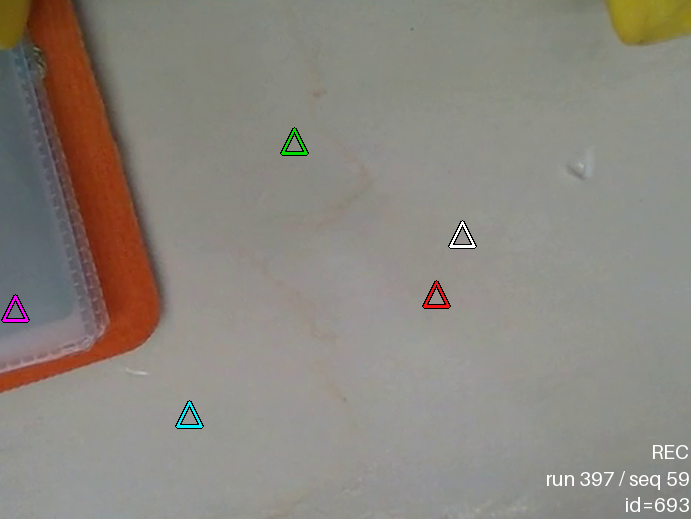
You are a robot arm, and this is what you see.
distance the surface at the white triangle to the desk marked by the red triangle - 12 millimeters
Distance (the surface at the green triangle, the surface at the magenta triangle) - 57 millimeters
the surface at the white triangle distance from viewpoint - 108 millimeters
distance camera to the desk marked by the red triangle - 108 millimeters
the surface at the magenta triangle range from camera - 102 millimeters
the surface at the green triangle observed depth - 104 millimeters
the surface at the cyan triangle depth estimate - 106 millimeters
